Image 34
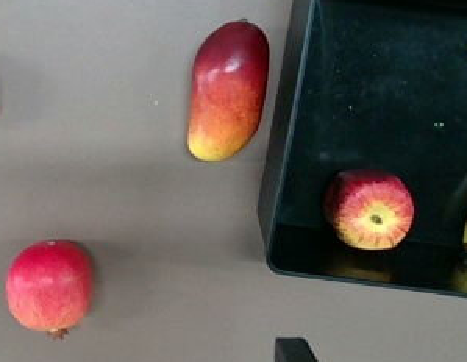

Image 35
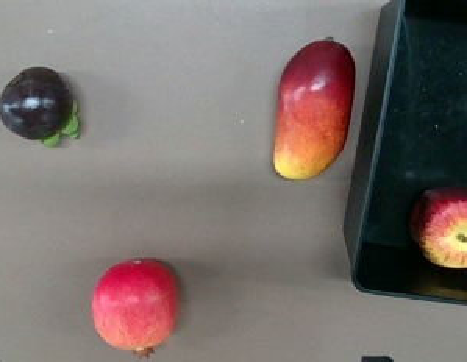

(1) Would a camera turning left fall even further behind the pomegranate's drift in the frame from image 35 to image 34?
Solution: no
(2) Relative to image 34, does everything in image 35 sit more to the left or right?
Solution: right
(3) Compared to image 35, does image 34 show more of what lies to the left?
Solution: no
